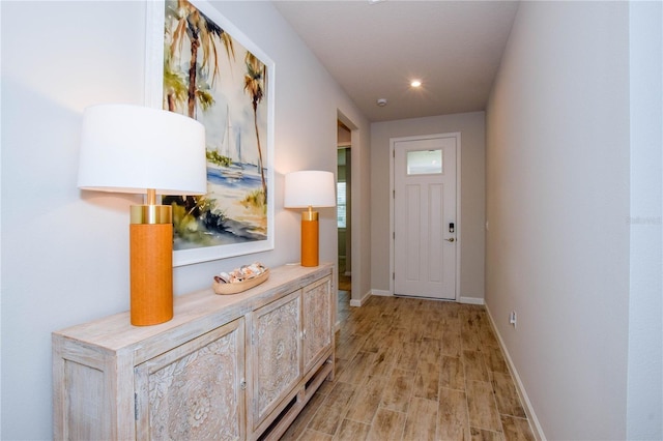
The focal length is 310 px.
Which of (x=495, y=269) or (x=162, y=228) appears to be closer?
(x=162, y=228)

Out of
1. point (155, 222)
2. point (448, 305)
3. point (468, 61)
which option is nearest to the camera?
point (155, 222)

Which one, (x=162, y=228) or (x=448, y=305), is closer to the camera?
(x=162, y=228)

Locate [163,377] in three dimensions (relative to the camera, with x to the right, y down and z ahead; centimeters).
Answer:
(-52, 48, 94)

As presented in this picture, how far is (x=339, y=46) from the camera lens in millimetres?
2570

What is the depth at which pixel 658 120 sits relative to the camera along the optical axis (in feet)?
2.53

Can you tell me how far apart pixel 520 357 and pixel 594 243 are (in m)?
1.38

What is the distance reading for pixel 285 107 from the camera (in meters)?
2.25

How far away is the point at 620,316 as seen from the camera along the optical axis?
33.3 inches

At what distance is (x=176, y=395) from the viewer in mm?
994

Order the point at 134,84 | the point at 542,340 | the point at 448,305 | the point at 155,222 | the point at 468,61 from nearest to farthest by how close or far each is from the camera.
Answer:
the point at 155,222, the point at 134,84, the point at 542,340, the point at 468,61, the point at 448,305

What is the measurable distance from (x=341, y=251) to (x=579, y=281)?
19.4ft

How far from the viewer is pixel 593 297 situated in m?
1.02

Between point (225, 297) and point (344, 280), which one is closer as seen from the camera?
point (225, 297)

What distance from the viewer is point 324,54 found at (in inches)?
107

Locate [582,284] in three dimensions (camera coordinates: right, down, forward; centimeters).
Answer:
(90, 23, 110)

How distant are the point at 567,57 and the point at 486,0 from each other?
1.12 meters

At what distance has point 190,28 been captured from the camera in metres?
1.40

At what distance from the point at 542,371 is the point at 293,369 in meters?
1.30

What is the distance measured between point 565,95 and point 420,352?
2.19m

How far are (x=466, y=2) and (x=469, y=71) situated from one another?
1.06 metres

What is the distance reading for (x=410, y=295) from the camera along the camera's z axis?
4.51 meters

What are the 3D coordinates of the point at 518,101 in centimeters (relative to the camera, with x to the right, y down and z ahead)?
(128, -81, 210)
